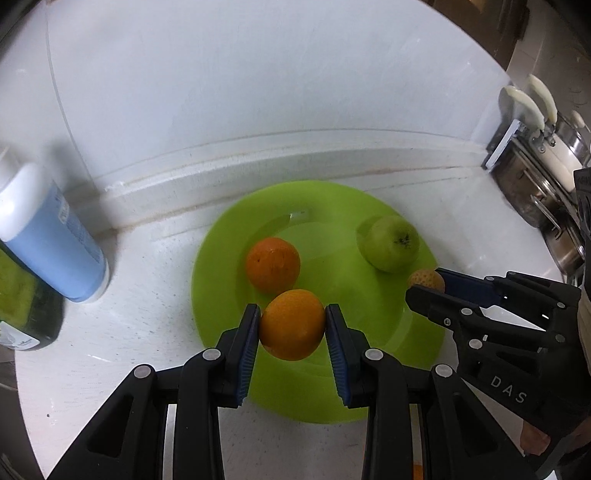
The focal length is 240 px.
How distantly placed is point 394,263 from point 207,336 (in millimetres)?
153

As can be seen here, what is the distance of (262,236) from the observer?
8.22 inches

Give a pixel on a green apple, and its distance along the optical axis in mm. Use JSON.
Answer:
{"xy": [390, 243], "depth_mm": 177}

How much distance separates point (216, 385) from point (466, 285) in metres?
0.160

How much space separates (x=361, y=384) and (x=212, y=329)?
116 mm

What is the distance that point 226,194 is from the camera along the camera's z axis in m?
0.238

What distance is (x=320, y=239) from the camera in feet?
0.723

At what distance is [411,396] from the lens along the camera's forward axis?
0.188 ft

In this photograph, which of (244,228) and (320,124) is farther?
(320,124)

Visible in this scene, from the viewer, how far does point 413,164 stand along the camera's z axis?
326 mm

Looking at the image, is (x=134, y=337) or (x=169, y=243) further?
(x=169, y=243)

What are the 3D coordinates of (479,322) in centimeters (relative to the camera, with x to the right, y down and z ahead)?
(9.0, 3.9, 8.4)

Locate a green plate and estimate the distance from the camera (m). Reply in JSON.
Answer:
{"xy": [388, 316], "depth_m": 0.184}

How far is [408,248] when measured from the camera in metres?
0.179

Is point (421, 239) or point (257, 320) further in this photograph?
point (421, 239)

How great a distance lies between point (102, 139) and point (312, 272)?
0.220 m

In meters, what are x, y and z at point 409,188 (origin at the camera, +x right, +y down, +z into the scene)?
(0.164, -0.075, 0.306)

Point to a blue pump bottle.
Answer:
(45, 228)

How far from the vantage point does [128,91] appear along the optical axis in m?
0.120

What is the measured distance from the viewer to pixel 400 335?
0.172m
